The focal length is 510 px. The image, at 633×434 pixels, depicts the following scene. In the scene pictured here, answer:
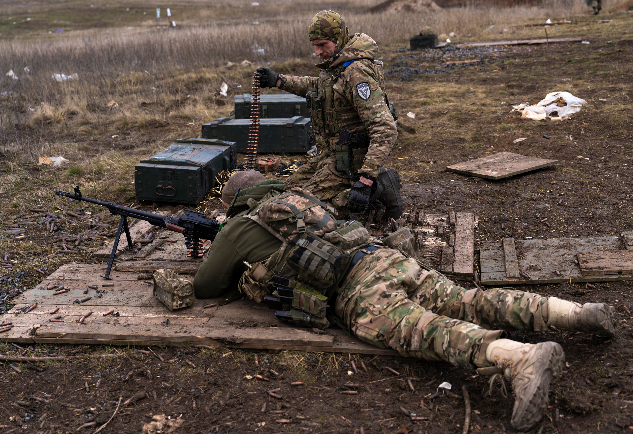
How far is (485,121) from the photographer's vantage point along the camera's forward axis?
32.5ft

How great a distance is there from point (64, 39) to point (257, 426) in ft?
89.0

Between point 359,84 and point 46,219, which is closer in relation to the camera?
point 359,84

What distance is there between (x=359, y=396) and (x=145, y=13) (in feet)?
147

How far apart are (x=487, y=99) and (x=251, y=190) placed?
8.63 m

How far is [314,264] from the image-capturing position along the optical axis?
135 inches

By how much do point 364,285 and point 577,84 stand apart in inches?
393

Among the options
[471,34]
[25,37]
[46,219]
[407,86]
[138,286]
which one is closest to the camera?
[138,286]

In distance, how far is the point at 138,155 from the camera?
9078 mm

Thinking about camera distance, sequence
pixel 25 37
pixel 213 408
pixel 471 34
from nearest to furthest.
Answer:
1. pixel 213 408
2. pixel 471 34
3. pixel 25 37

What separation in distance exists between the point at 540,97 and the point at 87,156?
29.6ft

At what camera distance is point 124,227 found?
5.05 m

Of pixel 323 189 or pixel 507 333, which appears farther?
pixel 323 189

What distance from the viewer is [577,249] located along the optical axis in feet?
15.5

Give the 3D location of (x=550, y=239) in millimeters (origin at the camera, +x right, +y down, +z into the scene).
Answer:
(2294, 223, 4984)

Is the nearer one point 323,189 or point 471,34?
point 323,189

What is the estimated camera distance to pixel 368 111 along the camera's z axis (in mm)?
4797

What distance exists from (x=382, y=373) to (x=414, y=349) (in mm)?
337

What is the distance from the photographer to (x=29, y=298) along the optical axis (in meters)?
4.40

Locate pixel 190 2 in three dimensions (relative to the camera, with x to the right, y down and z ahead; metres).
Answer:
(-12.29, -20.94, 49.72)

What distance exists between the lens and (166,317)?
399cm

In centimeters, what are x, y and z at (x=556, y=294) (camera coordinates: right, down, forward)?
(197, 64, 418)

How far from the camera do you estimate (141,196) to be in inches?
277
